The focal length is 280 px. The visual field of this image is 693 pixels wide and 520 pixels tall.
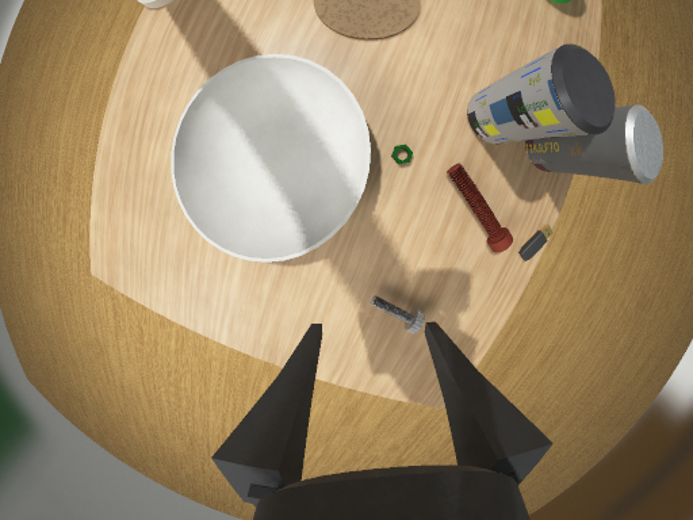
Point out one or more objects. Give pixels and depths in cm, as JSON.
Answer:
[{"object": "bolt", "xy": [410, 318], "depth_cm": 26.1}, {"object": "USB stick", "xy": [535, 243], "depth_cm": 23.7}, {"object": "nut", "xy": [408, 150], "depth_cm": 21.9}, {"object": "bowl", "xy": [271, 157], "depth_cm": 23.0}, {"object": "can", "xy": [546, 99], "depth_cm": 10.3}]

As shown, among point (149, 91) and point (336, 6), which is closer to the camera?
point (336, 6)

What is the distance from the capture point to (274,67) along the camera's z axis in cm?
18.1

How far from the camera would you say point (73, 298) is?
4.520 ft

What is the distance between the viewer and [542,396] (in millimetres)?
1442

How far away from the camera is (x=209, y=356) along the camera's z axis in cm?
140.8

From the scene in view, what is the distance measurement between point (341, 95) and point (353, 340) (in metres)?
0.24

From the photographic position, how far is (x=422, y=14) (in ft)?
0.59

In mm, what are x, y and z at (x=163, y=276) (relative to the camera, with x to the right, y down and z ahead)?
(-217, 20, 278)

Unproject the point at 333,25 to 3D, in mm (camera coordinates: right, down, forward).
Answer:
(-12, -213, 187)

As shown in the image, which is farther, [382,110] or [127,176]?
[127,176]

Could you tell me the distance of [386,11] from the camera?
180 millimetres

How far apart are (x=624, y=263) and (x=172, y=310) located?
84.14 inches

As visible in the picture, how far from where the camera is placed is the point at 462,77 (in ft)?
0.66

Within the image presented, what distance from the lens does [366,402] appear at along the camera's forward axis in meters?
1.46

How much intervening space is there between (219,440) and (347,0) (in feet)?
8.12

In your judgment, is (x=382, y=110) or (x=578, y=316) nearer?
(x=382, y=110)

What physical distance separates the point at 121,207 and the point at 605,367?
8.956 feet
